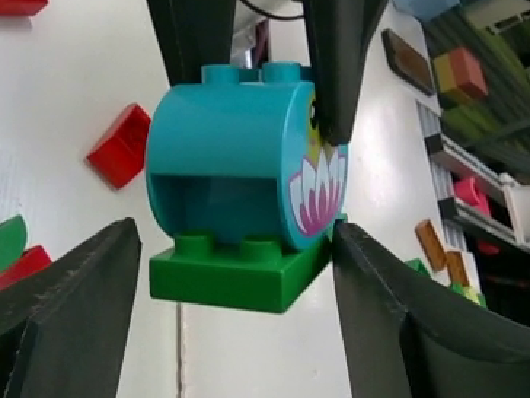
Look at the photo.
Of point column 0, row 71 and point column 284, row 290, point column 0, row 71 is lower.
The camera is 30.6 centimetres above the work surface.
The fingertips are 20.8 centimetres off the work surface.
